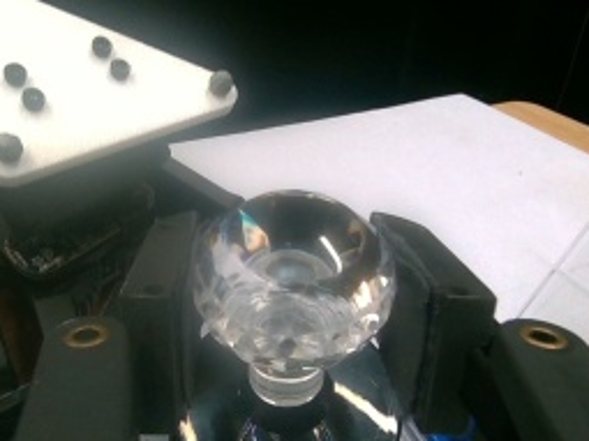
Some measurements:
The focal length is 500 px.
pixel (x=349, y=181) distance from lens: 41.9 cm
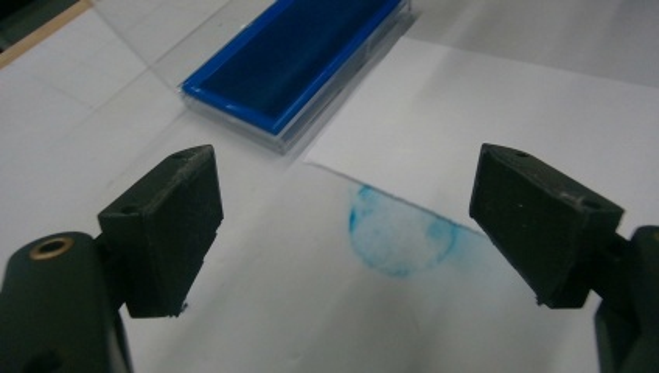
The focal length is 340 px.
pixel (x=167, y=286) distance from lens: 7.3 cm
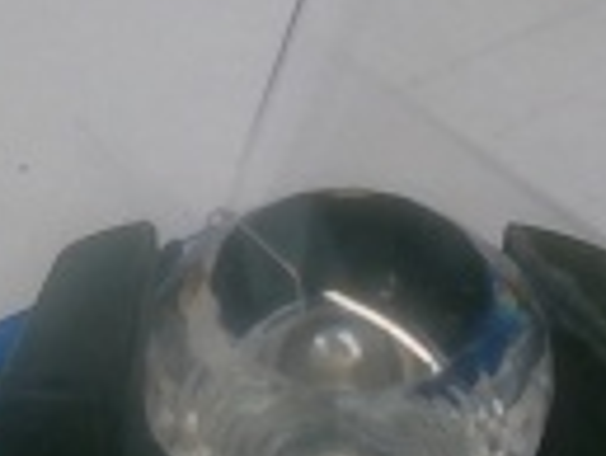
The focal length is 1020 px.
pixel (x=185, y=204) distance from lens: 23.3 cm
